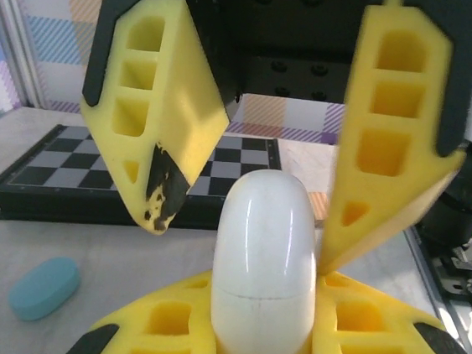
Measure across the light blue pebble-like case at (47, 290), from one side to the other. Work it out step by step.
True span: about 4.5 cm
Edge pixels: (31, 269), (59, 306)
Apparent span = sqrt((59 - 31)^2 + (306 - 269)^2) = 46 px
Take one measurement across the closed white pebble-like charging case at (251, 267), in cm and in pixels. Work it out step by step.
True span: about 1.9 cm
Edge pixels: (213, 267), (315, 267)
Apparent span = 315 - 213 = 102 px
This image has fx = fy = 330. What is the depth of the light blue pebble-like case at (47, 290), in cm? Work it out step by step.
Depth = focal length * true span / apparent span = 330 * 4.5 / 46 = 32.3 cm
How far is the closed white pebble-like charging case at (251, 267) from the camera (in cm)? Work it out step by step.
Depth = focal length * true span / apparent span = 330 * 1.9 / 102 = 6.1 cm
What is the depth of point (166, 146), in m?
0.089
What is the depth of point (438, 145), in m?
0.068
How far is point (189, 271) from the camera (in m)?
0.358
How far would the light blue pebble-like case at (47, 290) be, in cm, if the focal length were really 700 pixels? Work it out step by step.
Depth = focal length * true span / apparent span = 700 * 4.5 / 46 = 68.5 cm
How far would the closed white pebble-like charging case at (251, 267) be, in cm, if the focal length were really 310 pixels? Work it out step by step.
Depth = focal length * true span / apparent span = 310 * 1.9 / 102 = 5.8 cm
